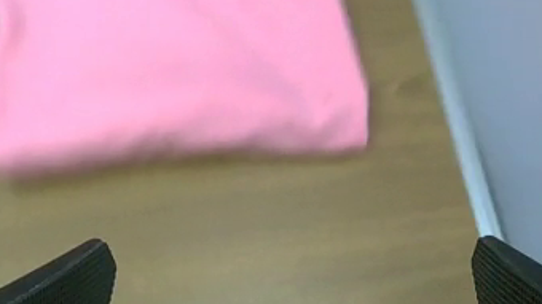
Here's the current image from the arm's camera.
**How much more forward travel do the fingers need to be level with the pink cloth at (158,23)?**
0.249 meters along the approach axis.

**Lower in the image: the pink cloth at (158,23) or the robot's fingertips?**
In the image, the robot's fingertips appear lower than the pink cloth at (158,23).

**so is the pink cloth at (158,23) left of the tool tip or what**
yes

